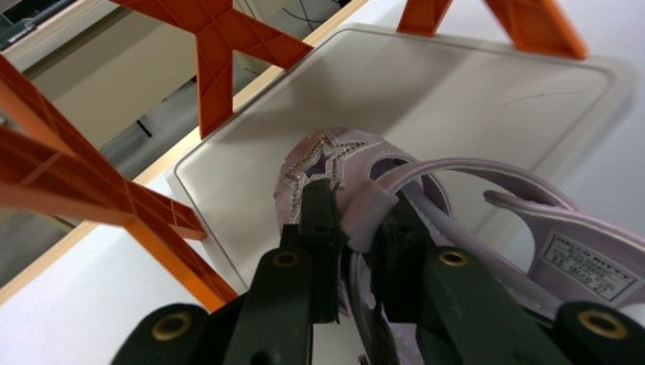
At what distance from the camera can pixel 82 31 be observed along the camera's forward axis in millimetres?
1552

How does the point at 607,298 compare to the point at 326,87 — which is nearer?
the point at 607,298

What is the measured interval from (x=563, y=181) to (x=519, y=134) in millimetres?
34

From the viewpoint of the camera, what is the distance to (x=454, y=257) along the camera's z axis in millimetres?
71

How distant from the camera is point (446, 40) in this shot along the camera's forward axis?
265 millimetres

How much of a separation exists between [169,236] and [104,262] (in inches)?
6.49

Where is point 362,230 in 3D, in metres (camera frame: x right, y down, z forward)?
(0.011, 0.013, 0.087)

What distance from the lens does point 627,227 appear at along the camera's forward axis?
0.143m

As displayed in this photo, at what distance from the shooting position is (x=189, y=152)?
319mm

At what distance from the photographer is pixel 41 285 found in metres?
0.292

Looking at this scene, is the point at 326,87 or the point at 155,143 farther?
the point at 155,143

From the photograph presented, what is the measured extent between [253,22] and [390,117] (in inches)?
6.78

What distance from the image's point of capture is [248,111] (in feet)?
1.066

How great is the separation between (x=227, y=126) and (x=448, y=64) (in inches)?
8.08

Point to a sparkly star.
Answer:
(320, 163)

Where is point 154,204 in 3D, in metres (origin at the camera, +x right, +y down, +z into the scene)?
(-0.091, 0.012, 0.179)

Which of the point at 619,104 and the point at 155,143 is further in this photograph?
the point at 155,143

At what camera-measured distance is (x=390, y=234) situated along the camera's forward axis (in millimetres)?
80
